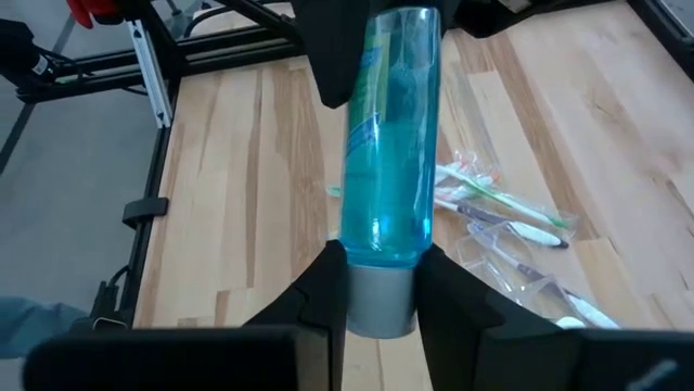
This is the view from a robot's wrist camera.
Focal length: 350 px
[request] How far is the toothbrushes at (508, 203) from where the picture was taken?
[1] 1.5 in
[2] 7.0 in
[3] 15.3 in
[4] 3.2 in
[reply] [3] 15.3 in
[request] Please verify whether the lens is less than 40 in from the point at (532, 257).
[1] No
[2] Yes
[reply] [2] Yes
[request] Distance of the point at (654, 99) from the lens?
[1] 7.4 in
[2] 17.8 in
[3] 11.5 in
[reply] [2] 17.8 in
